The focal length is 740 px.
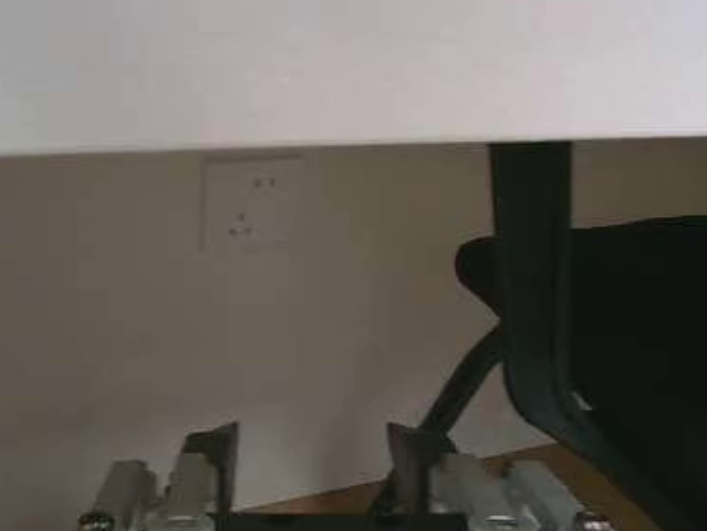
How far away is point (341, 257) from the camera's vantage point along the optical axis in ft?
2.47

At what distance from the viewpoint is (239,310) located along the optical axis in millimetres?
726

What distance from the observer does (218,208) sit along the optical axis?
0.65 metres

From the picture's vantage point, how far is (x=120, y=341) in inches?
26.72

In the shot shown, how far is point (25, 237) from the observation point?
0.59 meters

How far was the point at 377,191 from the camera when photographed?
0.74 m

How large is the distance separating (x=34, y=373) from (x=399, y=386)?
1.356 feet

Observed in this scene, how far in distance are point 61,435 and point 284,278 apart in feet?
0.89

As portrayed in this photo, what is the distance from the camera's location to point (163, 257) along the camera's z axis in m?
0.66

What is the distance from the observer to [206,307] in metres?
0.71

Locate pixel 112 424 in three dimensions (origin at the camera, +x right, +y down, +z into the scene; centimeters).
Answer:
(-24.3, 16.0, 72.3)

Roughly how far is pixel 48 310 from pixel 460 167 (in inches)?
16.80

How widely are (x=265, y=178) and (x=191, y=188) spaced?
0.224 feet

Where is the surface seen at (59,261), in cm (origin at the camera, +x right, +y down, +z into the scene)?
(-25.2, -0.3, 61.3)

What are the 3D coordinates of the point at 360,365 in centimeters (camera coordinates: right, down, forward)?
(0.6, 11.3, 83.6)

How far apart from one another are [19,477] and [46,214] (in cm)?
29.2

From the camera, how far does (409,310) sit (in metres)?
0.82
